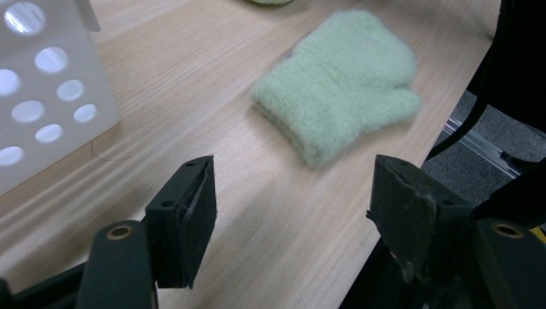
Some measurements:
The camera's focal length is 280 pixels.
Relative to the camera, the plain green mitten at [338, 83] sits at a depth of 15.9 cm.
The camera sees the point at [340, 229] at a depth of 13.8 cm.
Going straight from the plain green mitten at [338, 83] to the point at [56, 48] covers 12.8 cm.
Comparing the point at [153, 251] and the point at [74, 17], the smaller distance from the camera belongs to the point at [153, 251].
In this photo, of the point at [442, 160] and the point at [330, 22], the one closer to the camera is the point at [330, 22].
